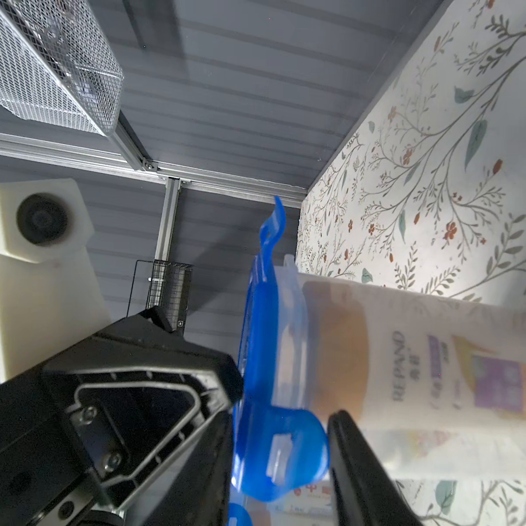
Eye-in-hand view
lateral and vertical TCP move to the blue clip lid at <281, 459> (cm; use signs: + is left and down)	0.1, 0.3
